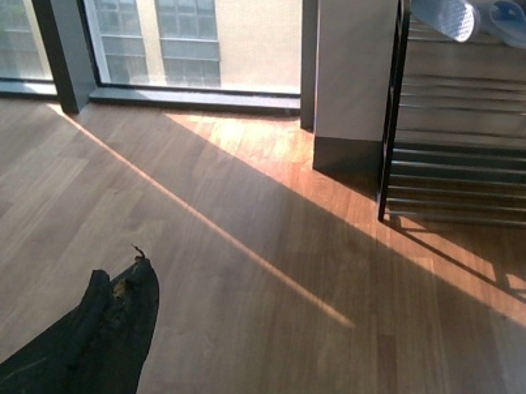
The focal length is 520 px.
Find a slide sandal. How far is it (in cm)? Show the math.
Pixel: (503, 17)
Edges: (502, 39), (520, 8)
Size in pixels = √((520 - 502)² + (39 - 8)²) = 36 px
Real size ≈ 7.2 cm
Distance = focal length · real size / size in pixels = 520 · 7.2 / 36 = 104.0 cm
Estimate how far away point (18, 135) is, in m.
1.62
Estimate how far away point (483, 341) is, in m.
0.98
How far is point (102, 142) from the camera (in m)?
1.58
